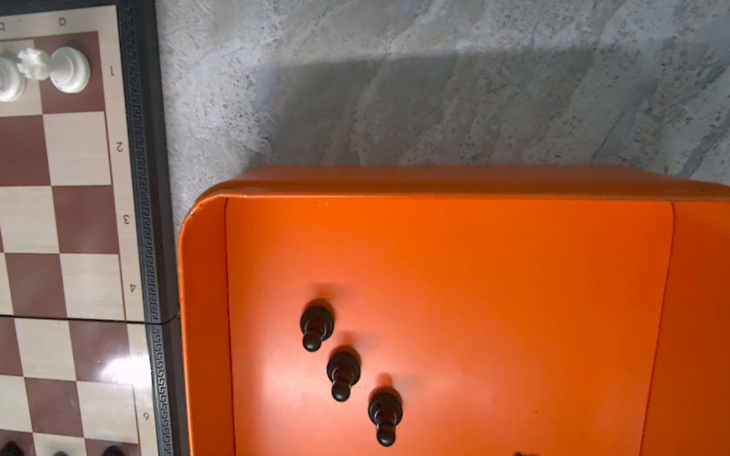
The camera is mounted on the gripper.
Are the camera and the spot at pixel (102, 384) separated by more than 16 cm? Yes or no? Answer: Yes.
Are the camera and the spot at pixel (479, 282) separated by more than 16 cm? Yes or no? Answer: Yes.
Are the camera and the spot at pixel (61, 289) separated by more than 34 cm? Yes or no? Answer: No.
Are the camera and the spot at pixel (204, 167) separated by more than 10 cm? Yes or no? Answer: Yes.
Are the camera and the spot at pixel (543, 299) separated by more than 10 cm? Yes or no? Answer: Yes.
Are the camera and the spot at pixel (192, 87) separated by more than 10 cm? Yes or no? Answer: Yes.
